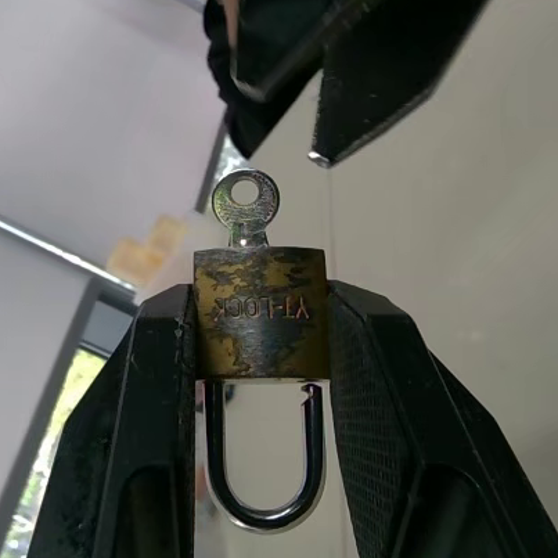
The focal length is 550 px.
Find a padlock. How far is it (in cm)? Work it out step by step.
Location: (259, 294)
Edges: (258, 172), (265, 531)
Size in pixels = √((265 - 258)² + (531 - 172)²) = 359 px
True size ≈ 6.7 cm
Depth = focal length × true size / size in pixels = 550 × 6.7 / 359 = 10.3 cm
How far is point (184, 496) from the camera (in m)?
0.062
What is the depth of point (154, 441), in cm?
6.1
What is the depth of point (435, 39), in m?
0.088
